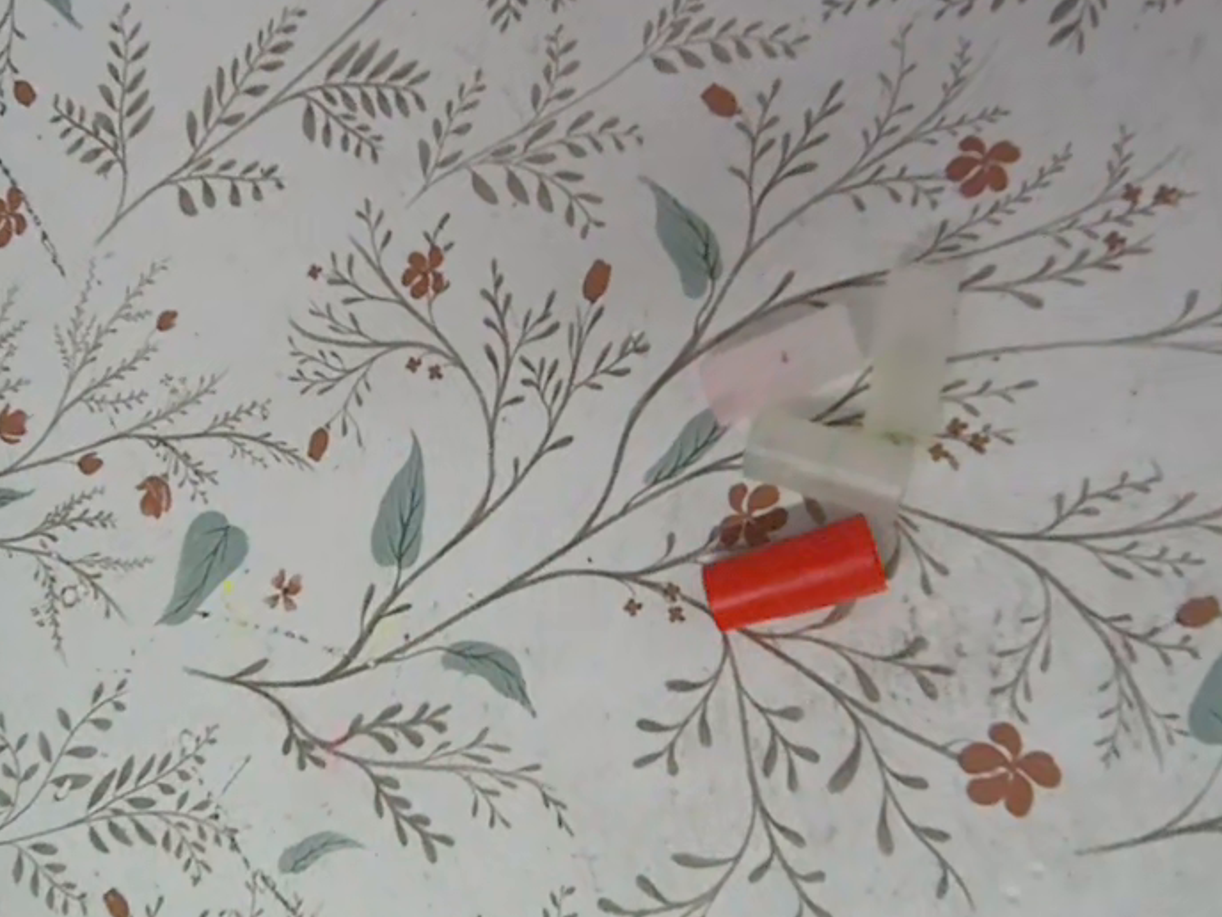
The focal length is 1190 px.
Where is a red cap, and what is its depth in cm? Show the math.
Location: (821, 566)
Endpoints: (710, 605), (875, 551)
Apparent size = sqrt((875 - 710)**2 + (605 - 551)**2) = 174 px
True size ~ 3.7 cm
Depth = focal length * true size / apparent size = 1190 * 3.7 / 174 = 25.3 cm
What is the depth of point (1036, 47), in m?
0.270
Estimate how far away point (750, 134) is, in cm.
29.0
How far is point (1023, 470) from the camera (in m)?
0.262
